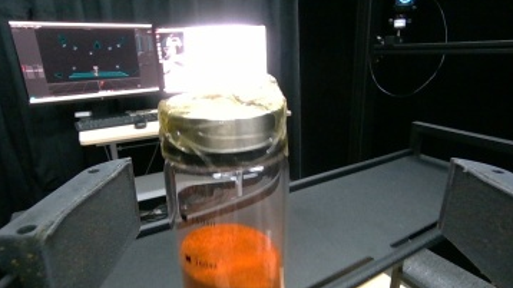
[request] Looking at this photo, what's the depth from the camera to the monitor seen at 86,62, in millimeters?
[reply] 1386 mm
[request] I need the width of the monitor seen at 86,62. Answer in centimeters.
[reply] 33.5 cm
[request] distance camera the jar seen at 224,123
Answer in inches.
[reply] 4.3 in
